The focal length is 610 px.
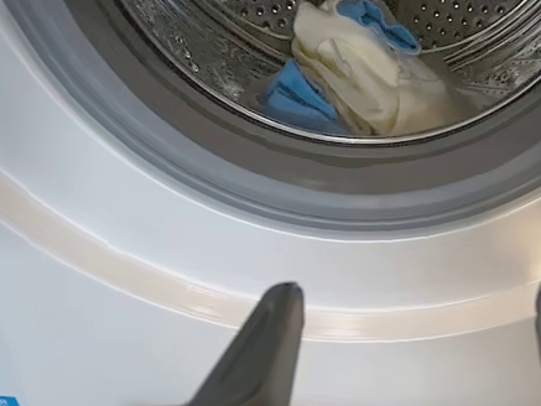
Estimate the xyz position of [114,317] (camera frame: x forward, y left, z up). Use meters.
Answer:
(0.410, 0.094, -0.072)

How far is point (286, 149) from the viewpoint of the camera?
38.8 centimetres

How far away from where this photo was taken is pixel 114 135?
0.341 metres

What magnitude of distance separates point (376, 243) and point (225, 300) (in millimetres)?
105

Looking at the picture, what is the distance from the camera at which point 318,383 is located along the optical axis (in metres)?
0.429

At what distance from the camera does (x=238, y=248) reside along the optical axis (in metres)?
0.378

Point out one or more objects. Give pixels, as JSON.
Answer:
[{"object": "grey ring", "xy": [375, 193]}]

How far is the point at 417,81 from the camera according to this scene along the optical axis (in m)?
0.456

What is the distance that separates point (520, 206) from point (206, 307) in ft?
0.669

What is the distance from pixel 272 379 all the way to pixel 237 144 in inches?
11.36

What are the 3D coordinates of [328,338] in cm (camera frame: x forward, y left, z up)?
(40.1, -3.8, -9.0)

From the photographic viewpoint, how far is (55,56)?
0.313m

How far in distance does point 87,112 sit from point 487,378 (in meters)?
0.299

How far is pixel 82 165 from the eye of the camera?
35.5 cm

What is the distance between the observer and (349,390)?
16.98 inches
